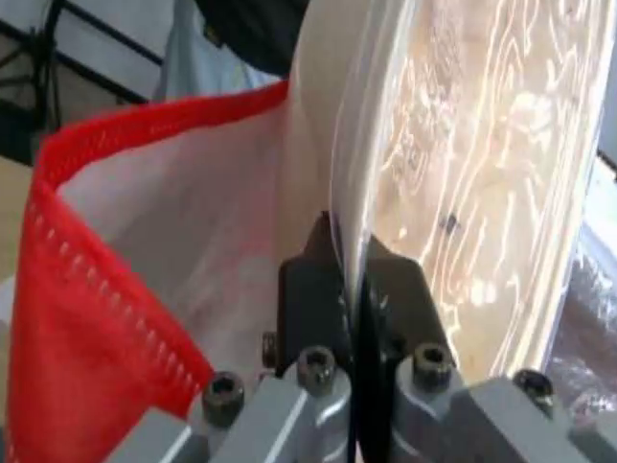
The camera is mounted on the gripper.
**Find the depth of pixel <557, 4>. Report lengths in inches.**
It's 7.5 in away.

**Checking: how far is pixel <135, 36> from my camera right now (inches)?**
Maybe 101.5 in.

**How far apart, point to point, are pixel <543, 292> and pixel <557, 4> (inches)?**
Just about 3.4 in.

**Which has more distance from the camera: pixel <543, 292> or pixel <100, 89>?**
Pixel <100, 89> is the farther one.

